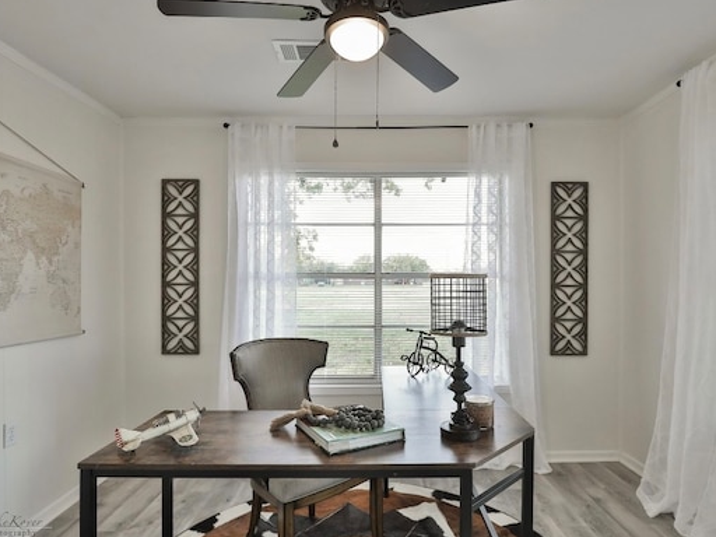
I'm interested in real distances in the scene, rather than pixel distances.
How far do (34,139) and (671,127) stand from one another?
3.77 m

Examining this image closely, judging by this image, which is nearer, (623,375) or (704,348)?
(704,348)

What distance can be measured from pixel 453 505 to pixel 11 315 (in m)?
2.62

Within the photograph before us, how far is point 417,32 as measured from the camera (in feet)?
7.94

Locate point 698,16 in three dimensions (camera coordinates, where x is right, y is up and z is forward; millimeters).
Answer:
(1556, 1152, 2191)

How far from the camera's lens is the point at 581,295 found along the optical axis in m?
3.66

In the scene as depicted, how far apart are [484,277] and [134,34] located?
207 centimetres

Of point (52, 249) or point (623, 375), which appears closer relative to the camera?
point (52, 249)

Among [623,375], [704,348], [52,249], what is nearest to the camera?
[704,348]

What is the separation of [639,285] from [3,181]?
12.8ft

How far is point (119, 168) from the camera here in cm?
377

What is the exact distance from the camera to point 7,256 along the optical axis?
2628 mm

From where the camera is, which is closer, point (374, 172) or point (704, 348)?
point (704, 348)

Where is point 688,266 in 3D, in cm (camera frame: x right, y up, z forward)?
(180, 1, 262)

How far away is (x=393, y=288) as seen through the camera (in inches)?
151

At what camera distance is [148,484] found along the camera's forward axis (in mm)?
3341

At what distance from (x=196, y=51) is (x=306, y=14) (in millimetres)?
1156

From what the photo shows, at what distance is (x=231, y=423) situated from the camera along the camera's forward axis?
6.78 feet

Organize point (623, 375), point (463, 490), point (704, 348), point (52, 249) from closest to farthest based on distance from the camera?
point (463, 490)
point (704, 348)
point (52, 249)
point (623, 375)

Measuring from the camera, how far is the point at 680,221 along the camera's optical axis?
108 inches

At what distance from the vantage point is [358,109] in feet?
11.6

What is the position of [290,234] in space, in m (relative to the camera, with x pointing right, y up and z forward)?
(-0.49, 0.25, 3.64)

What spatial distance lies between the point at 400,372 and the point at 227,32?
208 cm
